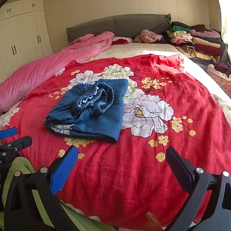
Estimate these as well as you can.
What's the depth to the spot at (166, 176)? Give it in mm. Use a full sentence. The range from the camera to the spot at (166, 176) is 144 millimetres.
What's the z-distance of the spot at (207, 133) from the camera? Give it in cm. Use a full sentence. The spot at (207, 133) appears at a camera distance of 17.0 centimetres.
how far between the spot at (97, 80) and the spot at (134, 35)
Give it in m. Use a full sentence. As the crow flies, the spot at (97, 80) to the spot at (134, 35) is 1.776 metres.
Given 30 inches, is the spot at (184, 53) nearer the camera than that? No
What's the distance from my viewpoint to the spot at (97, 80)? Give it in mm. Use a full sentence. From the viewpoint of this photo, the spot at (97, 80) is 414 millimetres away.
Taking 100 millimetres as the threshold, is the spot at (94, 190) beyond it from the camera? Yes
